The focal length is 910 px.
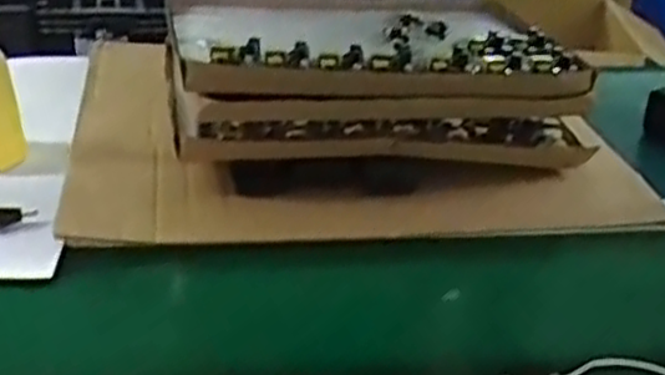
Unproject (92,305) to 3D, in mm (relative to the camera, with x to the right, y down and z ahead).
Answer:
(-211, 104, 798)

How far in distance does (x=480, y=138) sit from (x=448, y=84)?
0.064 m

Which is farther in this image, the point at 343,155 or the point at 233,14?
the point at 233,14

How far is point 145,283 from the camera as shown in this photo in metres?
0.783

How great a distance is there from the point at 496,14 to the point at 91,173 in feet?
1.465

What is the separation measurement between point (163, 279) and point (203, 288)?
3.6cm

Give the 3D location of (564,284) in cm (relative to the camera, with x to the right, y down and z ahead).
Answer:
(21.4, 9.0, 84.9)

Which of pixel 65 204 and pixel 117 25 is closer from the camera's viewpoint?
pixel 65 204

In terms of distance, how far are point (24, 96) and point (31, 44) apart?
6.111ft

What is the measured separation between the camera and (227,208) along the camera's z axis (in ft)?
2.435

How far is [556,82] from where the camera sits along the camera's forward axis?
0.800m

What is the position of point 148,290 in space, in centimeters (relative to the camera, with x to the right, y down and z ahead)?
(-15.9, 9.0, 78.6)

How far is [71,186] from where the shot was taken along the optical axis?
0.763 metres

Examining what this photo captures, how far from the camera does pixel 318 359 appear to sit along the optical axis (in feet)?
2.653

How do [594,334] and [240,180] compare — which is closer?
[240,180]

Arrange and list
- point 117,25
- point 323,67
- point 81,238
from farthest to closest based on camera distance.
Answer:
point 117,25
point 323,67
point 81,238

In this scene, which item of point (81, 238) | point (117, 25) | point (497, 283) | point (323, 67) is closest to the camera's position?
point (81, 238)

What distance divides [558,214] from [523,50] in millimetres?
154

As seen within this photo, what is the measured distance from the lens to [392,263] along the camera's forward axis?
0.774 m

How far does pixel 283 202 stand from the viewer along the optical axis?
0.757 m

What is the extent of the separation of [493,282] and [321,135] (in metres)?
0.225

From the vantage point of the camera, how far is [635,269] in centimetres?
82.0

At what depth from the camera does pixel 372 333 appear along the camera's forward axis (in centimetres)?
81.9
